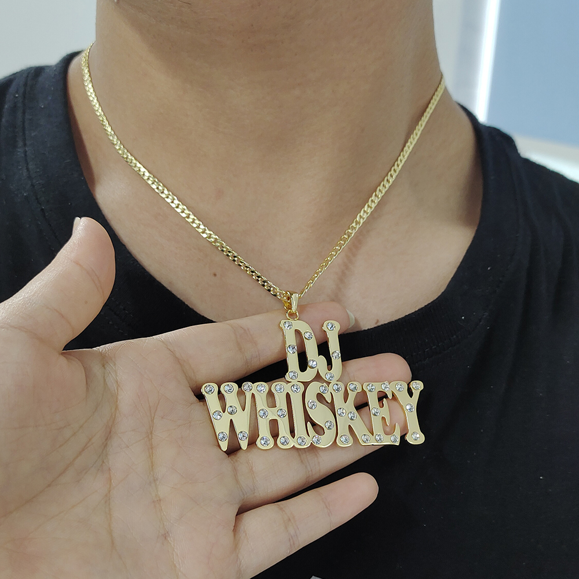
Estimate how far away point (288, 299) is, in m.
0.178
